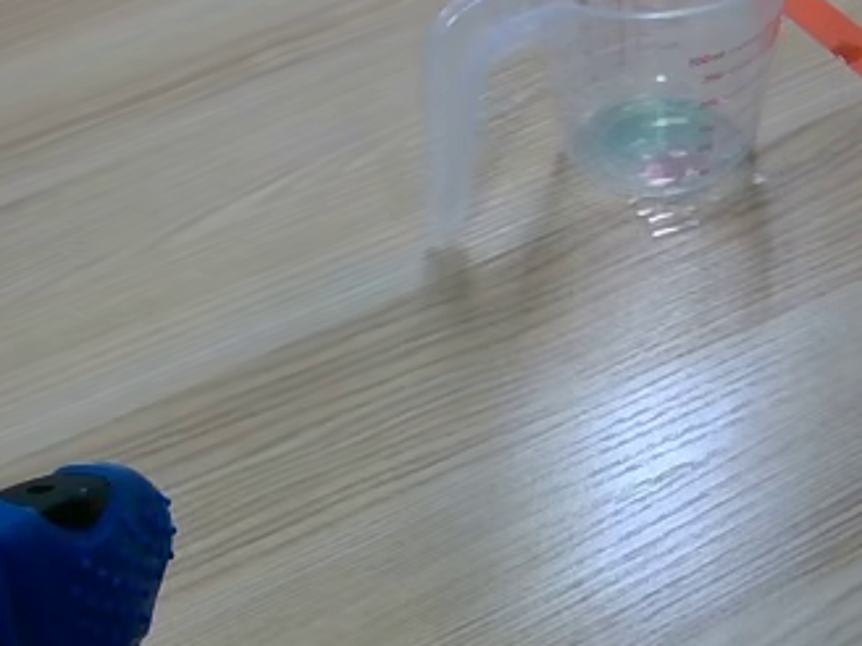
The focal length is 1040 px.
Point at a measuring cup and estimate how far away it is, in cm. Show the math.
Location: (655, 35)
Edges: (429, 53), (768, 53)
Apparent size = 768 - 429 = 339 px
True size ≈ 11.1 cm
Depth = focal length × true size / apparent size = 1040 × 11.1 / 339 = 34.1 cm
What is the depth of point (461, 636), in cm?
29.7
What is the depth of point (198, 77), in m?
0.465
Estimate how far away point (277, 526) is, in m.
0.325
